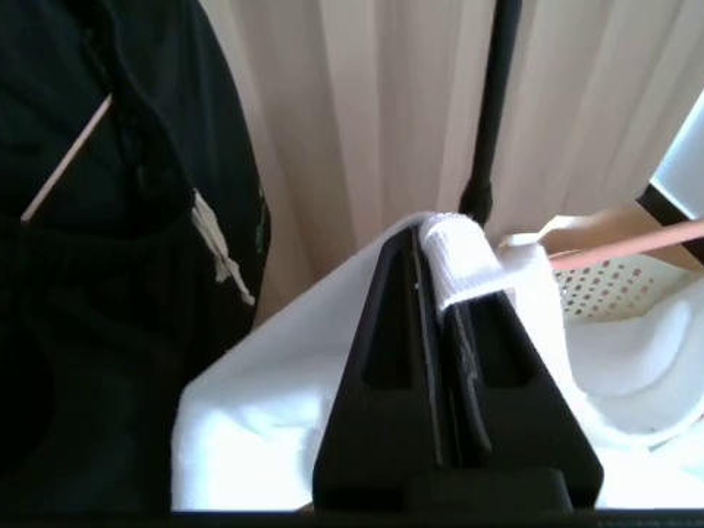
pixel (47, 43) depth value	12 in.
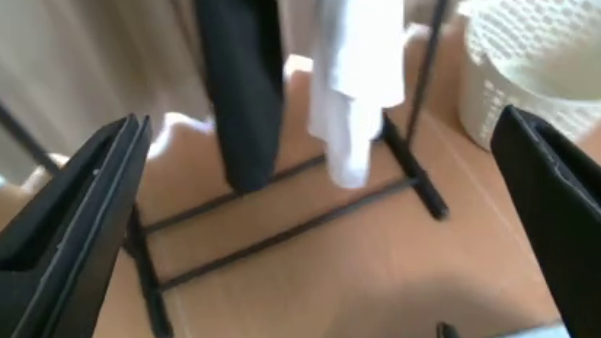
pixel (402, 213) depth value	46 in.
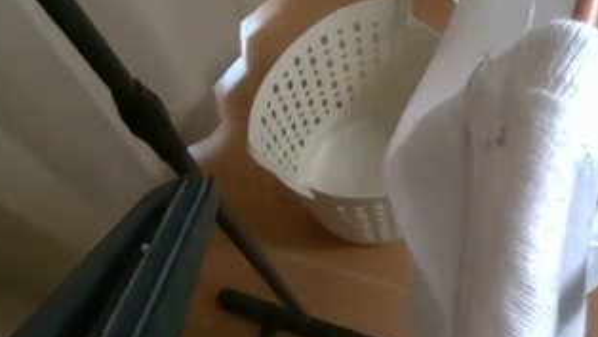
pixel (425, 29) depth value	44 in.
